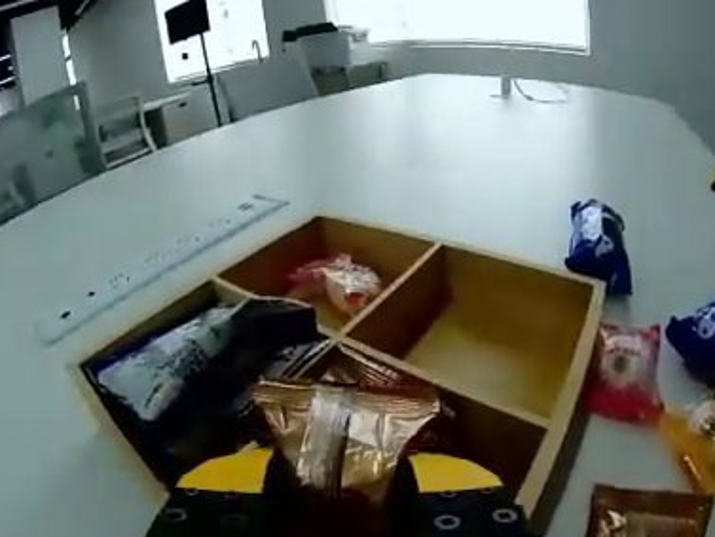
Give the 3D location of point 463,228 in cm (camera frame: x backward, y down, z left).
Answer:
(-34.5, -3.5, -9.5)

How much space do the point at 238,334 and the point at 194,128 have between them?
133.48 inches

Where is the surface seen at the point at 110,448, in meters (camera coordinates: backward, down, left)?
(-0.169, 0.098, 0.132)

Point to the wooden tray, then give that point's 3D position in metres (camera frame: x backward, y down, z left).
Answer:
[554,376], at (-0.187, 0.057, -0.105)

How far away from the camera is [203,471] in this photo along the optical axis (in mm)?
86

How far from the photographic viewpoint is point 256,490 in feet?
0.26

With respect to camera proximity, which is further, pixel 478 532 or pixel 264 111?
pixel 264 111

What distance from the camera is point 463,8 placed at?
6.371 ft

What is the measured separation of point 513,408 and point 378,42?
2645mm

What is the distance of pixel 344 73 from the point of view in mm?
2069

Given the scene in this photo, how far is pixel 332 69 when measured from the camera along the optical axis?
2092 mm

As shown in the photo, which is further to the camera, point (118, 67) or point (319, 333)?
point (118, 67)

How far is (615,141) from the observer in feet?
1.97

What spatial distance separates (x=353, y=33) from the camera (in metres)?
2.04

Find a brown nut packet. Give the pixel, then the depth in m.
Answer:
(344, 433), 0.105 m

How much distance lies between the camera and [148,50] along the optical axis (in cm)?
352.9

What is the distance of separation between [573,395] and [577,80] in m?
2.27

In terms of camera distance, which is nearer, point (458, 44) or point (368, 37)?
point (458, 44)

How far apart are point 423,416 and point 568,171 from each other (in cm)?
46.8
